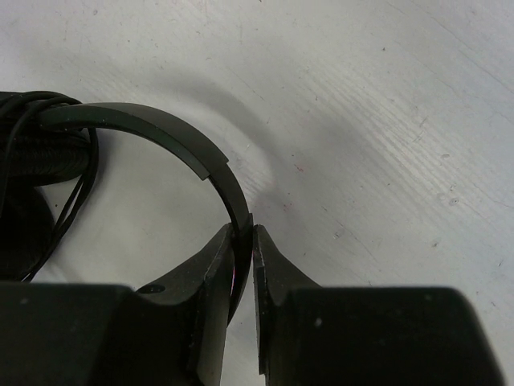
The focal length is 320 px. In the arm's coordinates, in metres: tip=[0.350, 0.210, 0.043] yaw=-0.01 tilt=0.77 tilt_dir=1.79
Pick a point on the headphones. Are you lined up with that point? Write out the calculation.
Headphones: pixel (46, 149)
Spot straight below the gripper: (243, 232)
Offset right in the image ≈ -0.089 m
Offset up in the image ≈ 0.038 m
Image right, in the arm's axes = (cos(yaw), sin(yaw)) = (cos(-0.01), sin(-0.01)) = (1.000, -0.010)
Image up, in the arm's axes = (-sin(yaw), cos(yaw)) = (0.010, 1.000)
Move = offset right · image right + offset up · image up = -0.089 · (1.000, -0.010) + 0.038 · (0.010, 1.000) = (-0.089, 0.039) m
Goal = tip + move = (0.350, 0.210) + (-0.089, 0.039) = (0.261, 0.249) m
Length of the move = √((-0.089)² + 0.039²) = 0.097 m
Lined up (within 0.02 m)? 0.097 ≥ 0.02, so no
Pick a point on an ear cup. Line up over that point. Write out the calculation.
Ear cup: pixel (26, 220)
Spot straight below the gripper: (243, 232)
Offset right in the image ≈ -0.139 m
Offset up in the image ≈ -0.003 m
Image right, in the arm's axes = (cos(yaw), sin(yaw)) = (cos(-0.01), sin(-0.01)) = (1.000, -0.010)
Image up, in the arm's axes = (-sin(yaw), cos(yaw)) = (0.010, 1.000)
Move = offset right · image right + offset up · image up = -0.139 · (1.000, -0.010) + (-0.003) · (0.010, 1.000) = (-0.139, -0.002) m
Goal = tip + move = (0.350, 0.210) + (-0.139, -0.002) = (0.211, 0.208) m
Length of the move = √((-0.139)² + (-0.002)²) = 0.139 m
Lined up before the move (within 0.02 m)? 0.139 ≥ 0.02, so no
